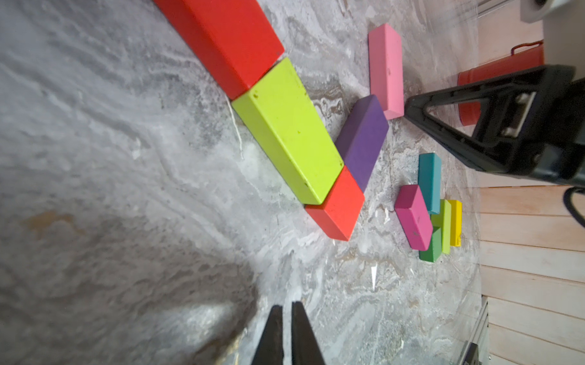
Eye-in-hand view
Estimate the camera's range to pixel (450, 39). -> 0.351 meters
How far apart, point to point, are pixel (450, 39) and pixel (203, 173)? -> 0.439 meters
Which is further into the scene, pixel (305, 68) or pixel (507, 149)? -> pixel (507, 149)
Camera-to-pixel (539, 233) range? -> 0.526 meters
How far do you reckon pixel (507, 149) is from pixel (195, 157)? -> 0.203 meters
